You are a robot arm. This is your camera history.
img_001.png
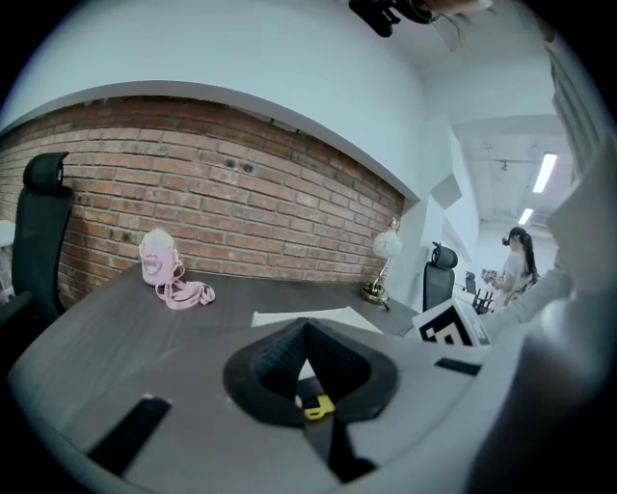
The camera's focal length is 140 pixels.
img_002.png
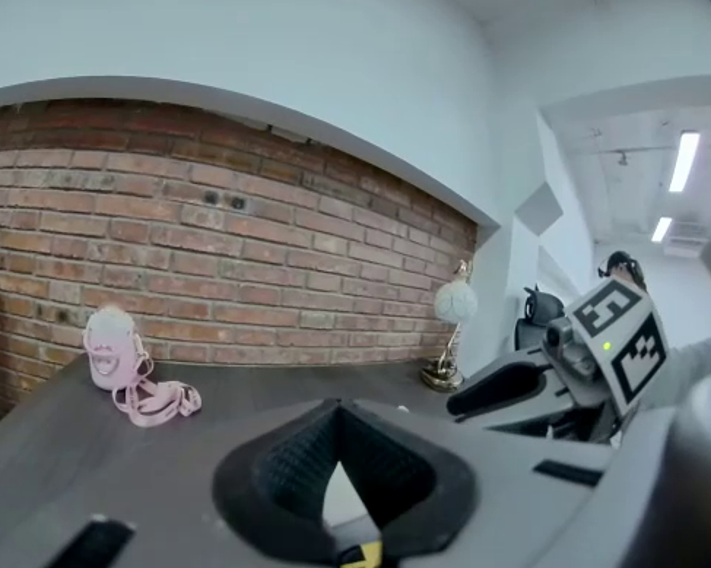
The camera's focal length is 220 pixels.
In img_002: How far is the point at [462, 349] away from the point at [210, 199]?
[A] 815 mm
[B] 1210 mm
B
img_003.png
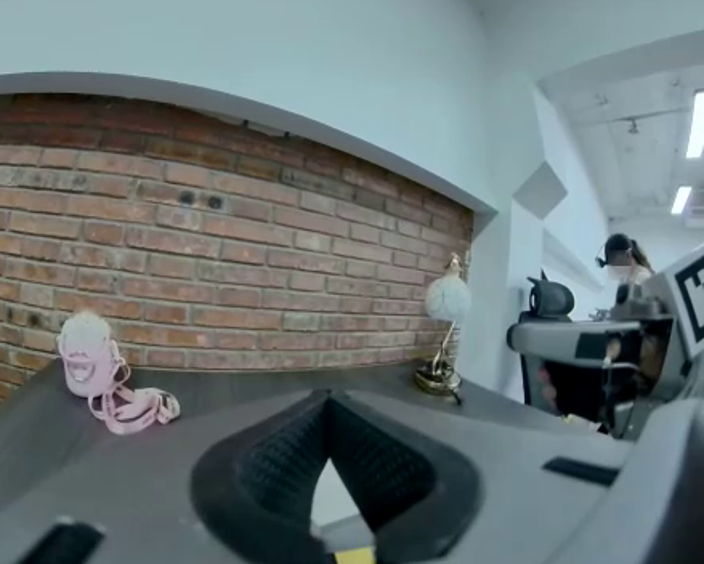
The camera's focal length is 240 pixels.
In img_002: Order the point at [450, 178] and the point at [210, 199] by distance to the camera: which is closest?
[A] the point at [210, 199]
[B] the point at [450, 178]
A
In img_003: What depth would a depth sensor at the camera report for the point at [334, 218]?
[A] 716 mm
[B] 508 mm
A
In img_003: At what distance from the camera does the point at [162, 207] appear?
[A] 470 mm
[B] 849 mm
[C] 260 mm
A
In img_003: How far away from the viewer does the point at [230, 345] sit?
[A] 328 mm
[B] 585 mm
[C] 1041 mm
B
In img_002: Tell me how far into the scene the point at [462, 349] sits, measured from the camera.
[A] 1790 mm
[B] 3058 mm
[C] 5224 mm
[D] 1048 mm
D
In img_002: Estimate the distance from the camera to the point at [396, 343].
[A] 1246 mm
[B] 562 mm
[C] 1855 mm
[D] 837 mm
D
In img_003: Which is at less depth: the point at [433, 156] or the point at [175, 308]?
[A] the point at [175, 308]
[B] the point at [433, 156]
A
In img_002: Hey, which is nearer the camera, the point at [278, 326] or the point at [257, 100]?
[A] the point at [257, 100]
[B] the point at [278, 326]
A
